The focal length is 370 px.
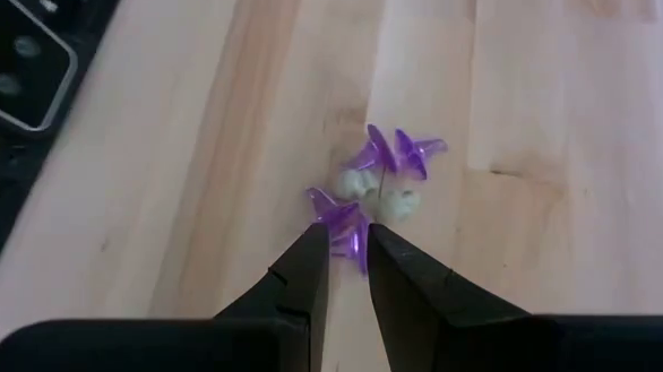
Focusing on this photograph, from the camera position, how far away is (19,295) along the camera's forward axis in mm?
143

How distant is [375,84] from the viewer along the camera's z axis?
0.173 metres

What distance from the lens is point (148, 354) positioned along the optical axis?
0.110 feet

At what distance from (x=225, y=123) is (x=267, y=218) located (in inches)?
1.96

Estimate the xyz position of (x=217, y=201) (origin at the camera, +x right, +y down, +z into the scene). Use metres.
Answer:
(-0.048, 0.007, 0.155)

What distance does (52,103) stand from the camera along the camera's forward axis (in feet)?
0.510

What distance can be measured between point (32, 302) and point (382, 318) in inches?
5.59

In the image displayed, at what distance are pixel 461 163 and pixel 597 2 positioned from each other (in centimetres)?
11.9

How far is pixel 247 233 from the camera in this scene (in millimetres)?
151

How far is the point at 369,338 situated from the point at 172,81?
0.146 m

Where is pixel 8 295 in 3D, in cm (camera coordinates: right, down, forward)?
(-13.0, 4.4, 14.3)

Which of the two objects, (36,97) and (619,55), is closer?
(36,97)

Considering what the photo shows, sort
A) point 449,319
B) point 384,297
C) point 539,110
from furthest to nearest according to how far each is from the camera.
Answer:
point 539,110
point 384,297
point 449,319

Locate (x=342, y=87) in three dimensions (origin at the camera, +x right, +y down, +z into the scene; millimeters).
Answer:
(5, -46, 173)

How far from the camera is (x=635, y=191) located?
15.5cm

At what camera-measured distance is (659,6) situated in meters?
0.186

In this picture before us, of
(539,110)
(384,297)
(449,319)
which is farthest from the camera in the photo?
(539,110)

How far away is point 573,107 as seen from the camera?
0.168 metres

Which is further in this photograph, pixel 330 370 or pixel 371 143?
pixel 371 143

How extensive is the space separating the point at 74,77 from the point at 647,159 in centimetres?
25.9

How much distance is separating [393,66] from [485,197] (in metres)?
0.074

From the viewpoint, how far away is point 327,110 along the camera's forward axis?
169 millimetres
